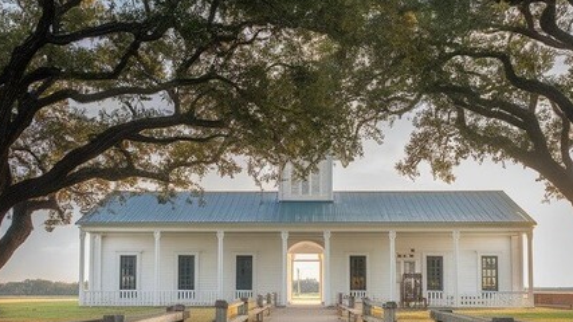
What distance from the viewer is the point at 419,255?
31468 mm

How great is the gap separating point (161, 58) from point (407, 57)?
614cm

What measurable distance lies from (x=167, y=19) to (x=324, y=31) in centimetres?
308

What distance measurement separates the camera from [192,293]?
31292mm

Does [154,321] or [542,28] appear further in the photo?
[542,28]

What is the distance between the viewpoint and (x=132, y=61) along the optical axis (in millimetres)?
17377

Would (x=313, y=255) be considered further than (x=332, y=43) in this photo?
Yes

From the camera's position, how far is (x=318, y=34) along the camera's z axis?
1541cm

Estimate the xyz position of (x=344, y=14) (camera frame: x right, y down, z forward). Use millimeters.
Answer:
(1113, -2822, 13785)

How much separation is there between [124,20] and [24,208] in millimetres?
10010

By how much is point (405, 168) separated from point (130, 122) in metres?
9.16

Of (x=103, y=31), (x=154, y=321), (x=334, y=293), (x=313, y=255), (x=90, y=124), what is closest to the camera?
(x=154, y=321)

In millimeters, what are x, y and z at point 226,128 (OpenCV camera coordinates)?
(-1488, -807, 17665)

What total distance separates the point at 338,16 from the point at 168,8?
3286mm

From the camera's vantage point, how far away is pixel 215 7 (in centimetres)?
1419

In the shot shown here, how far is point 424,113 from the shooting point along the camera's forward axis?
21397mm

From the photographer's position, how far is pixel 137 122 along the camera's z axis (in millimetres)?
17497

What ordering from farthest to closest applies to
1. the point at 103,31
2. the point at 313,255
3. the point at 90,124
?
the point at 313,255
the point at 90,124
the point at 103,31

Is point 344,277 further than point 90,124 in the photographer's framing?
Yes

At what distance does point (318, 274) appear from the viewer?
1504 inches

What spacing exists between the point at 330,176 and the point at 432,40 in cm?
1683

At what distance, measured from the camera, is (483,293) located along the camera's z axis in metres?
30.1

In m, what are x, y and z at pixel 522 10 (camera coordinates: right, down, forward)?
(5.70, -3.64, 17.16)
